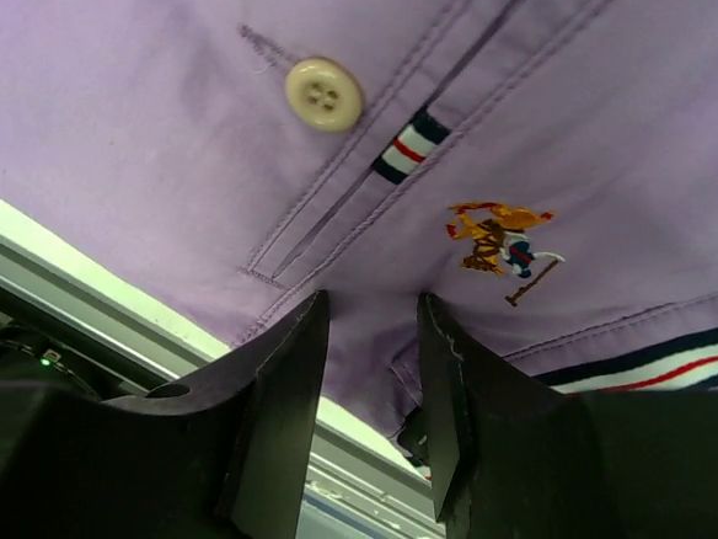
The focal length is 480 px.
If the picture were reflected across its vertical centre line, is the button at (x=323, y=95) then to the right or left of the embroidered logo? right
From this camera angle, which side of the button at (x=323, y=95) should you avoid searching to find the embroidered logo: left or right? left
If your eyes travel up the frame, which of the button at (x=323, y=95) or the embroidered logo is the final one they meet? the button
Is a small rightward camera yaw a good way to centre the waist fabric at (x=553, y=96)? yes
